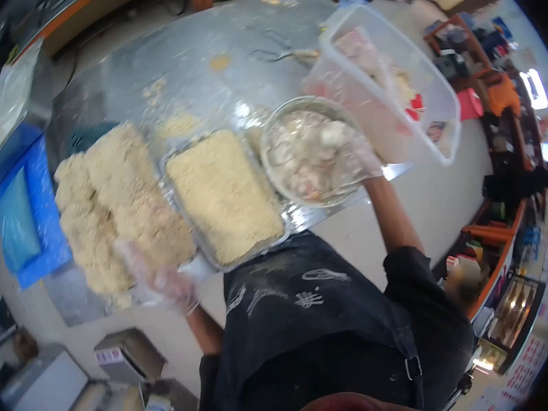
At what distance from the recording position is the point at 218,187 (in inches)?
18.68

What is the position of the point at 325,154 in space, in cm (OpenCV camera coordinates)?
(9.9, -9.6, 38.9)

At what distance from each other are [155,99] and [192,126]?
0.464 feet

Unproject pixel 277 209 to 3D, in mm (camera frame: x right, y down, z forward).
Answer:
(9, 9, 490)

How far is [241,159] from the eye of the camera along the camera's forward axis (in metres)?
0.473

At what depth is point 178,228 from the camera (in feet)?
1.357

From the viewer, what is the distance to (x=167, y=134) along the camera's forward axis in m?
0.469

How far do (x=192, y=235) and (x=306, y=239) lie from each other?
0.839 feet

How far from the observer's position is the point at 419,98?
1.517ft

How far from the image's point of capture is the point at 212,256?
47.6cm

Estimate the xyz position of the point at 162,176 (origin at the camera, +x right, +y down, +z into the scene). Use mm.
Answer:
(-253, -66, 429)

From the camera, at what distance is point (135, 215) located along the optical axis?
0.349 m

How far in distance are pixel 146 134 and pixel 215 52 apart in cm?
31.4

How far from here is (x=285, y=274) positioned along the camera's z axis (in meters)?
0.328

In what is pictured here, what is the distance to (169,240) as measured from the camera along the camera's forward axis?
376 mm

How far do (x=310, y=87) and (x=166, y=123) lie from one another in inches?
15.11

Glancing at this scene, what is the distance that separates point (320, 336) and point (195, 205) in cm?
38.5

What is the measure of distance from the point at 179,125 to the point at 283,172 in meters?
0.293
